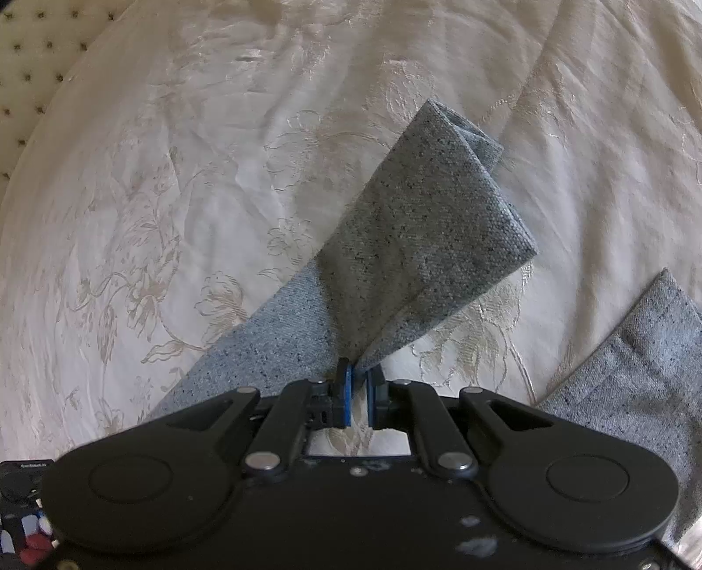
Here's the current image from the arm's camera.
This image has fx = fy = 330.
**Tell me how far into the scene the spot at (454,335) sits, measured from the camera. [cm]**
14.6 cm.

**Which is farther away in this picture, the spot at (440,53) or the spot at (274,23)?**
The spot at (274,23).

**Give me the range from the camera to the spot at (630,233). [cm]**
12.2 cm.

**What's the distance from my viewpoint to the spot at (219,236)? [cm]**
20.8 cm.

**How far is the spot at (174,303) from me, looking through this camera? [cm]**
21.0 cm.

